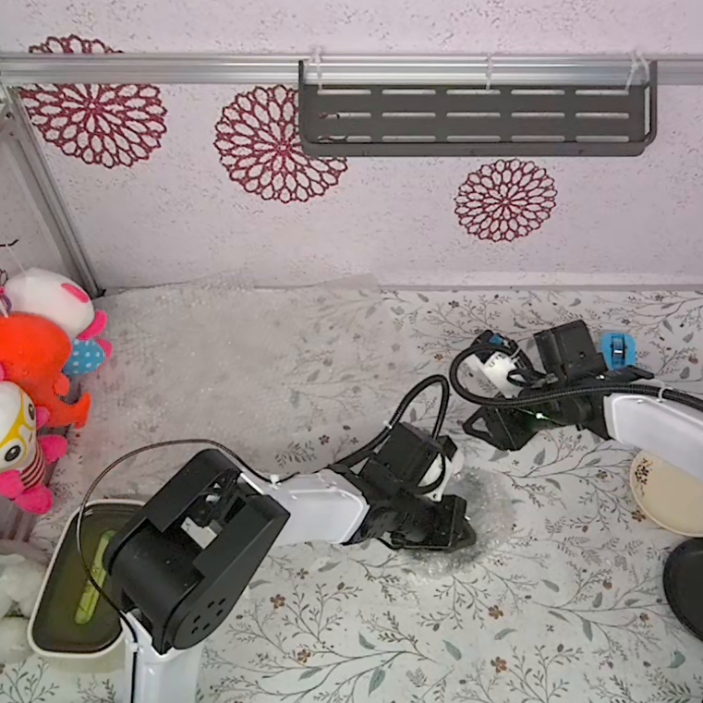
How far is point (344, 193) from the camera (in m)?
1.131
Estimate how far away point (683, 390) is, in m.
1.106
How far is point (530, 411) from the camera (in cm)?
84.8
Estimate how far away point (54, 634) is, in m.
0.800
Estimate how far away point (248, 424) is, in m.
1.051
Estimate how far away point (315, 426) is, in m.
1.056
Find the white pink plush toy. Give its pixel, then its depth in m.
(54, 296), 0.961 m
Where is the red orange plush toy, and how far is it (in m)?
(24, 350), 0.898 m
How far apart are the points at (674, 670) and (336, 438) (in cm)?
54.3
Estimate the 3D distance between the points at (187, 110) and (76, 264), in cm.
37.4
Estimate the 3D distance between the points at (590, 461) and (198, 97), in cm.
78.4
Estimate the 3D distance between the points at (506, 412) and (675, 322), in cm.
50.8
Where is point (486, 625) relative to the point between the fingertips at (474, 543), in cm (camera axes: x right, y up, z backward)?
0.8, -8.9, 5.6
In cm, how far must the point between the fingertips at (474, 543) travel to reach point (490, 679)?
16.8
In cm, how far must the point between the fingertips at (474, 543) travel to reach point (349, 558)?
16.9
